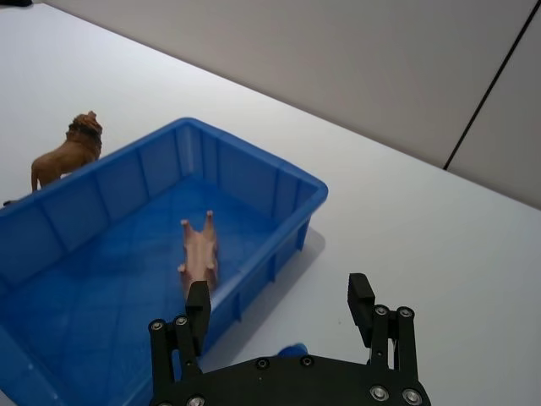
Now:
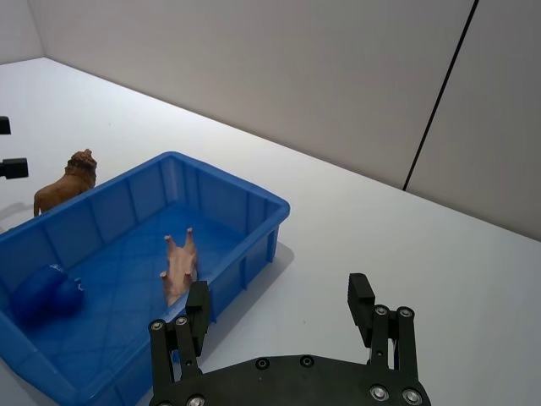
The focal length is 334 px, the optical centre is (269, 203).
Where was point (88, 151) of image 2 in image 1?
[92, 114]
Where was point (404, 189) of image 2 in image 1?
[445, 168]
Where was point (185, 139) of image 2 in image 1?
[202, 103]
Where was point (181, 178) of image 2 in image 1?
[199, 149]
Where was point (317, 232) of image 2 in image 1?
[351, 215]
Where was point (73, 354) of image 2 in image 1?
[78, 354]
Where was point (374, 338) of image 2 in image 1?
on the gripper
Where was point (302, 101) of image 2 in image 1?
[336, 62]
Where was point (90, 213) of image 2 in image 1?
[95, 189]
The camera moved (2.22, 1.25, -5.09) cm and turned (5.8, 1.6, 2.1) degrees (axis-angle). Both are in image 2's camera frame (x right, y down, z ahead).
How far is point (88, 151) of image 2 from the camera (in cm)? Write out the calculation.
Same point in image 1: (92, 114)
Lens distortion: small
Corrected for the turn = (92, 114) rotated by (-5.8, -1.6, -2.1) degrees = (81, 155)
Disparity in x = 81 - 88 = -7 px, too small to triangulate
Depth by eye ≈ 40.6 cm
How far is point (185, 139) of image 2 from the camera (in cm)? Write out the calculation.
Same point in image 1: (202, 103)
Lens distortion: small
Corrected for the turn = (202, 103) rotated by (-5.8, -1.6, -2.1) degrees = (191, 141)
Disparity in x = 191 - 185 = 6 px, too small to triangulate
Depth by eye ≈ 58.2 cm
